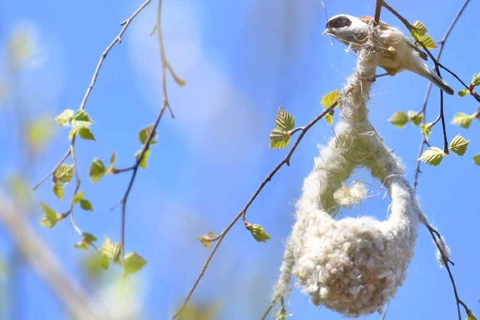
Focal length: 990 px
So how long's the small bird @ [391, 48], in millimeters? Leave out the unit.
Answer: 103
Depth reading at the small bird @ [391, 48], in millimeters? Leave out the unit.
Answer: 714
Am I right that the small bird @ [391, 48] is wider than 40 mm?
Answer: No
